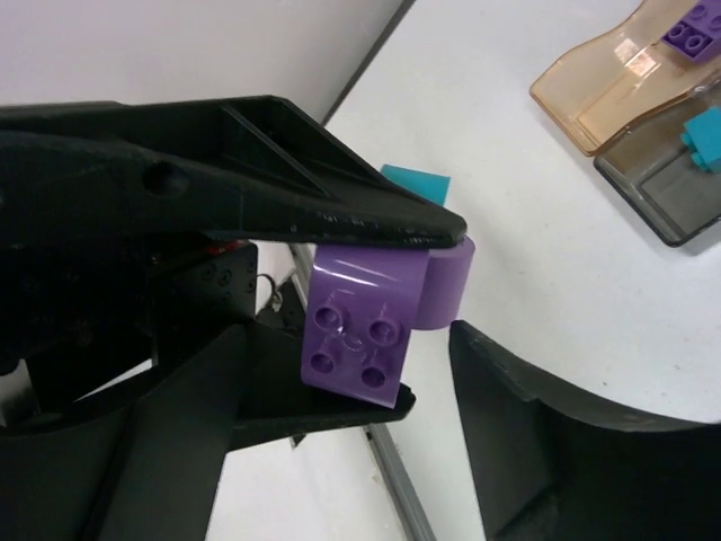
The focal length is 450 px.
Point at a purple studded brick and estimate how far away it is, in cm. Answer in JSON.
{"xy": [366, 290], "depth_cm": 12.5}
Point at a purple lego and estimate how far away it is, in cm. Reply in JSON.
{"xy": [694, 36], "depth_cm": 29.6}
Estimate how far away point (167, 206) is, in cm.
10.2
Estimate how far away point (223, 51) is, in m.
0.565
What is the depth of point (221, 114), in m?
0.132
